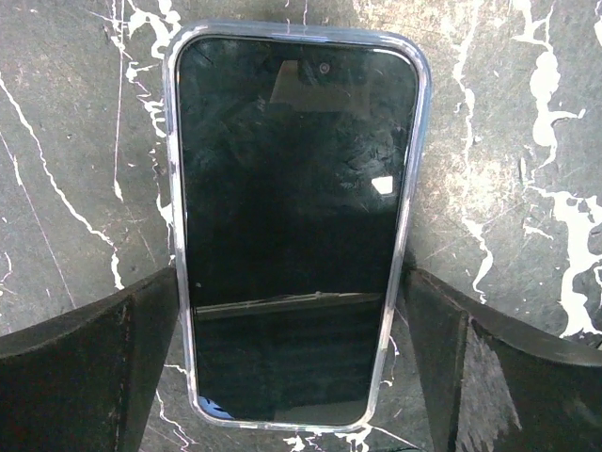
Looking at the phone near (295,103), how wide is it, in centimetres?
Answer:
7.6
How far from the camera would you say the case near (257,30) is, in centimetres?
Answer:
11.1
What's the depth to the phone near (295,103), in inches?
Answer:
4.7
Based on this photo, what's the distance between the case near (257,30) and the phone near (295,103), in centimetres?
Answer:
2.2
